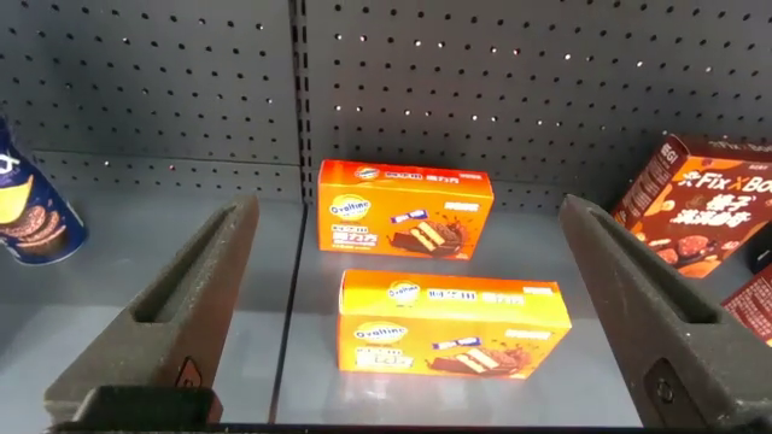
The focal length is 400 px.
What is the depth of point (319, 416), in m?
0.337
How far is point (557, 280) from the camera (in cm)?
46.0
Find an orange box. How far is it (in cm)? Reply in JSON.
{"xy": [427, 324], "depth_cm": 30.3}
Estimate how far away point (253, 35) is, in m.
0.366
